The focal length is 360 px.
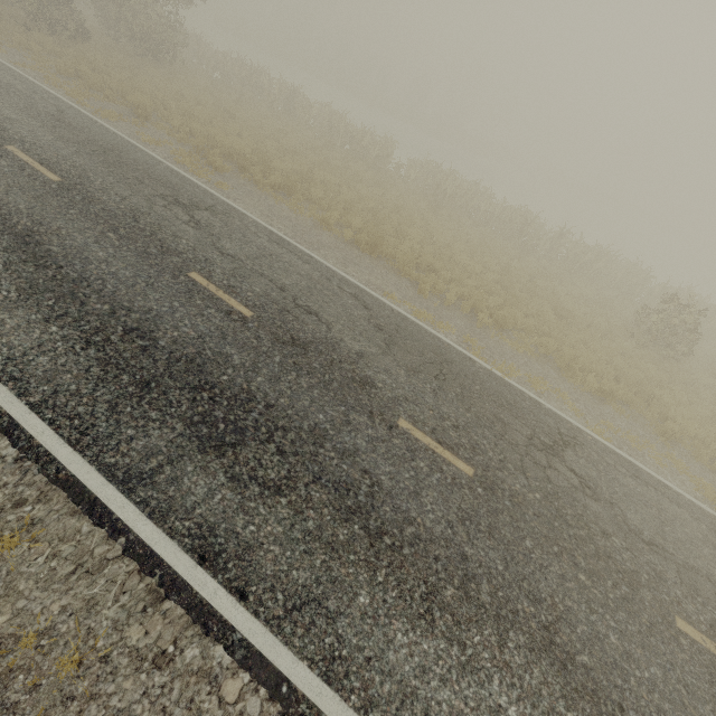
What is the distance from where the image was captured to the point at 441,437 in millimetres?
6383

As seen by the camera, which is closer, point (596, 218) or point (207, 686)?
point (207, 686)

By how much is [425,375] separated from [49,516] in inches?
244

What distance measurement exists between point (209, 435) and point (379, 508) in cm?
256

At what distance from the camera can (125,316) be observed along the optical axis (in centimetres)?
592

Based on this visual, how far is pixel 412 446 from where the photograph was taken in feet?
19.6

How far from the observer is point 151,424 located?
4.77m

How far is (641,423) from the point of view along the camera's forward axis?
996cm

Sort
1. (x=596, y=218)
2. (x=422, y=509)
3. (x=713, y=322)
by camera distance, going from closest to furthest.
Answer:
1. (x=422, y=509)
2. (x=713, y=322)
3. (x=596, y=218)

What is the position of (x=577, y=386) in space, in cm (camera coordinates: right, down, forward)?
(628, 81, 1023)

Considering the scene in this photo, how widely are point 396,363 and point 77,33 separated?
23.4 meters

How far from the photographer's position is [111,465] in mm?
4273

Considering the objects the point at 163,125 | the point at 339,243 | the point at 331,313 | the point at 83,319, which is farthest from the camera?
the point at 163,125

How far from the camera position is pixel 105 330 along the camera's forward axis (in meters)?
5.59

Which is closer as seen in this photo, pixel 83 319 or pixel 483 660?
pixel 483 660

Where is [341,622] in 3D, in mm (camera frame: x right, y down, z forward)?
(-177, 2894, 3916)

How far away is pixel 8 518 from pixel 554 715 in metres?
6.22

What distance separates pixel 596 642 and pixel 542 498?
1.99 m

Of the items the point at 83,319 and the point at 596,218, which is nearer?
the point at 83,319

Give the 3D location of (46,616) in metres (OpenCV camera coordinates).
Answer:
(-2.88, 2.40, 3.31)

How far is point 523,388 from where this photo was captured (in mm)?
8797
